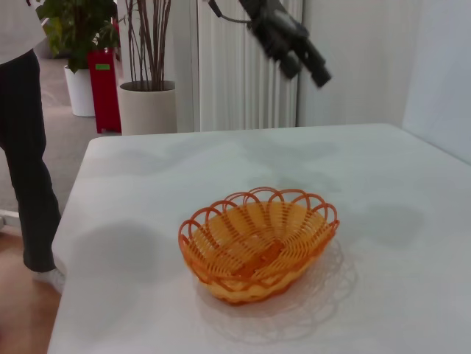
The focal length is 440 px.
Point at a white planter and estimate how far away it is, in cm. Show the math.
Position in the image: (79, 81)
Endpoints: (77, 71), (83, 116)
Size in the image = √((83 - 77)² + (116 - 71)²) = 45 px
Real size ≈ 31.7 cm
Depth = focal length · real size / size in the image = 440 · 31.7 / 45 = 310.0 cm
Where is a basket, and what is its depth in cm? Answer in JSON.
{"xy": [247, 248], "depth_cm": 44.4}
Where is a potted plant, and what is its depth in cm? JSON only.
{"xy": [146, 99], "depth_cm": 219.7}
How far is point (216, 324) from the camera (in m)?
0.36
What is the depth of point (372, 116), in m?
1.07
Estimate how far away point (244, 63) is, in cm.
162.4
